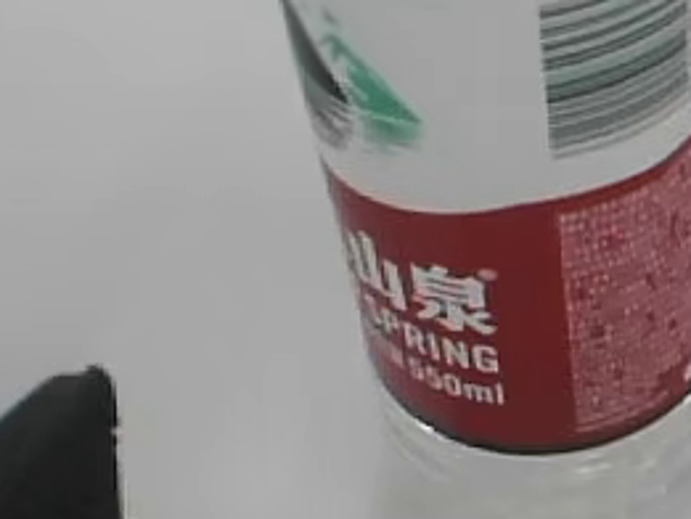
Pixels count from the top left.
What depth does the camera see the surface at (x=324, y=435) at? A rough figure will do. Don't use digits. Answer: Twenty-five centimetres
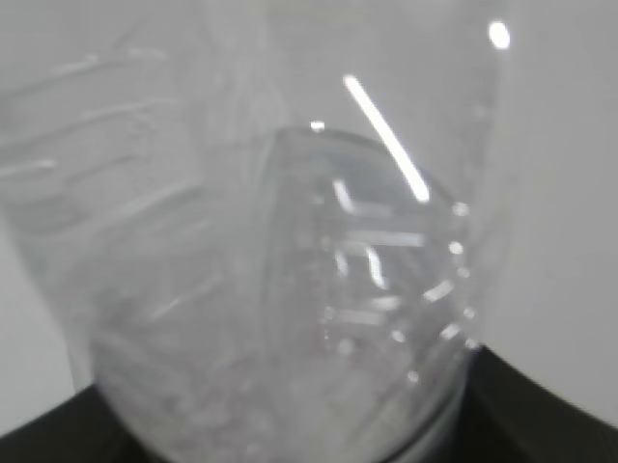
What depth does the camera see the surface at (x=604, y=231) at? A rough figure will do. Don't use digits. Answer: Twenty-nine centimetres
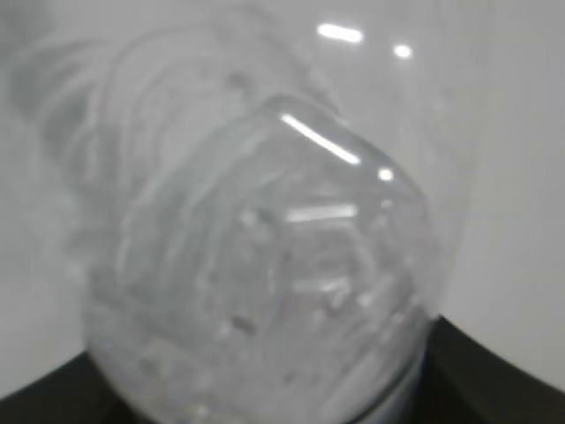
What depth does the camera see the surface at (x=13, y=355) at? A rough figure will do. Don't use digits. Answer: Twenty-one centimetres
